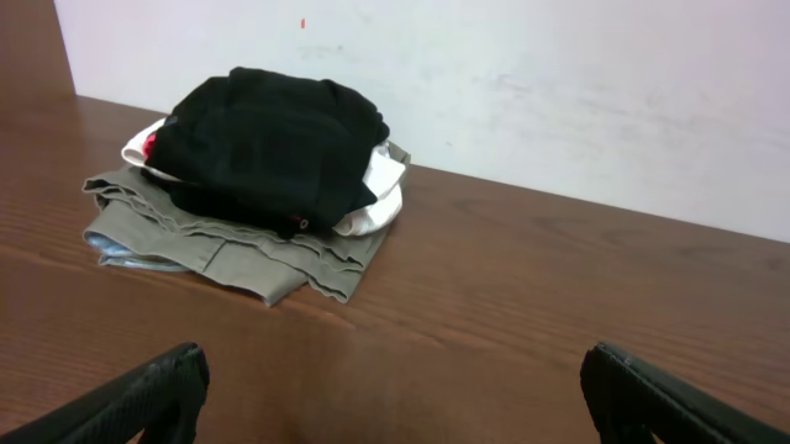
What's the fingertip-to-target distance if the target is the black garment at [269, 137]?
[1] 29.8 centimetres
[2] 14.4 centimetres
1
For alignment with the white garment at [368, 220], what lateral step should the arm take?
[1] 2.9 centimetres right
[2] 2.9 centimetres left
2
Would the hand remain short of the white garment at [368, 220] following a 20 centimetres forward move along its axis?
[1] Yes
[2] No
1
